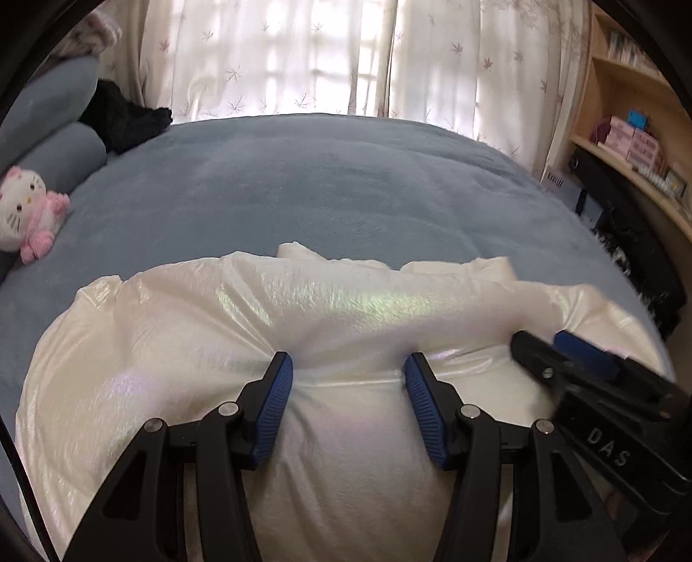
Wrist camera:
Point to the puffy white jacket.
column 215, row 310
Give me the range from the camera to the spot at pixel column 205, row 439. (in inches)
2.4 in.
